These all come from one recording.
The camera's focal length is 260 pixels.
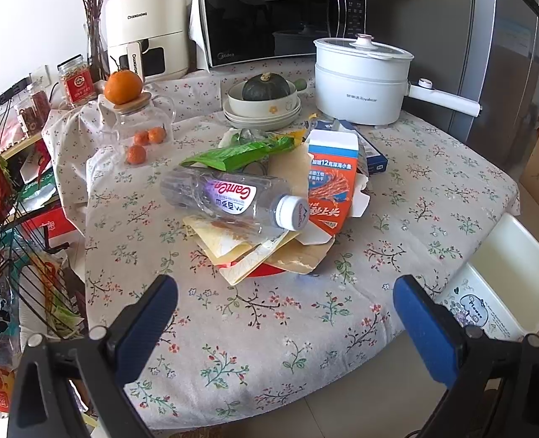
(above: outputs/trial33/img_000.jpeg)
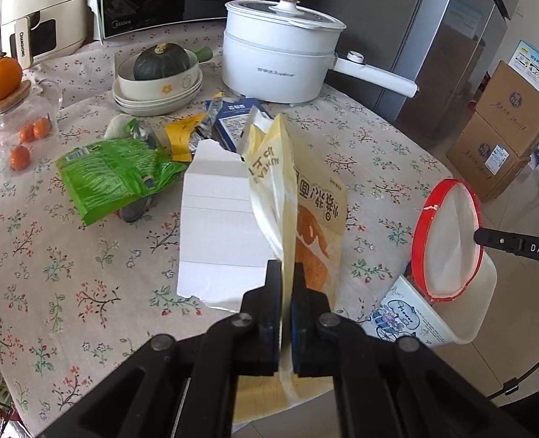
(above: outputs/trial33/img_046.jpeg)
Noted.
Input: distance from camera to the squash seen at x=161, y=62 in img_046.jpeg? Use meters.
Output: 0.325 m.
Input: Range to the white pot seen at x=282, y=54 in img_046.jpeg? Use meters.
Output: 0.362 m.
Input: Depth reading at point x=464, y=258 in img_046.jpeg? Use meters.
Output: 0.198 m.
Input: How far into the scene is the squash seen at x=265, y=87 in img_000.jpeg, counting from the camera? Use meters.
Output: 0.461 m.
